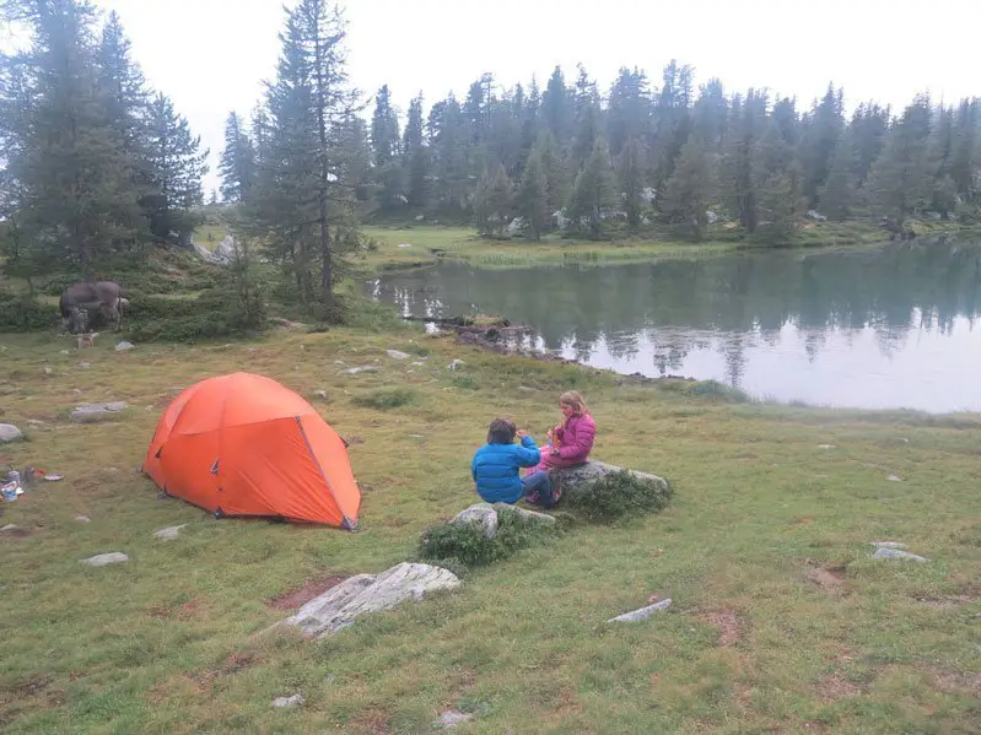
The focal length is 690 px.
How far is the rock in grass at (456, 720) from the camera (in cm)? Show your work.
Endpoints: (437, 719), (471, 719)
True span ≈ 26.2 cm
Apparent span = 471 - 437 = 34 px
Distance from the camera = focal length · true span / apparent span = 690 · 26.2 / 34 = 531.7 cm
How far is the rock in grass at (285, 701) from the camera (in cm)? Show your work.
Endpoints: (271, 704), (303, 699)
True span ≈ 26.6 cm
Apparent span = √((303 - 271)² + (704 - 699)²) = 32 px
Distance from the camera = focal length · true span / apparent span = 690 · 26.6 / 32 = 573.6 cm
